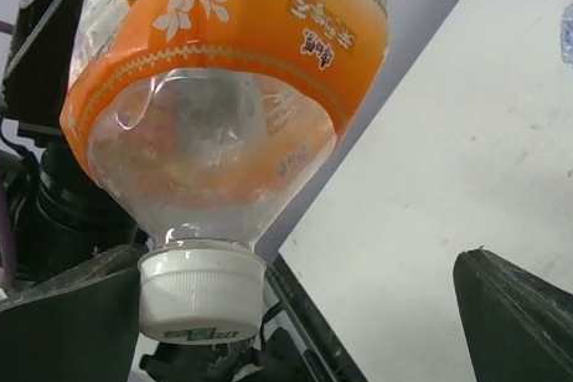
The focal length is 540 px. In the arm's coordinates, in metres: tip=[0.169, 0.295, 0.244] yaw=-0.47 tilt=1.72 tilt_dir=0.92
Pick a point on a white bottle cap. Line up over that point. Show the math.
White bottle cap: pixel (201, 279)
Going straight down, the gripper lands at: (301, 257)
Offset right in the picture ~ -0.004 m
Offset up in the picture ~ -0.023 m
Picture right, in the arm's axes = (cos(yaw), sin(yaw)) = (cos(-0.47), sin(-0.47)) = (0.892, -0.453)
Picture up, in the arm's axes = (-sin(yaw), cos(yaw)) = (0.453, 0.892)
Move = offset right * picture right + offset up * picture up = -0.004 * (0.892, -0.453) + (-0.023) * (0.453, 0.892) = (-0.014, -0.019) m
New position = tip + move = (0.169, 0.295) + (-0.014, -0.019) = (0.155, 0.276) m
Distance to move = sqrt((-0.014)**2 + (-0.019)**2) = 0.024 m
Already lined up (within 0.02 m)? 0.024 >= 0.02, so no
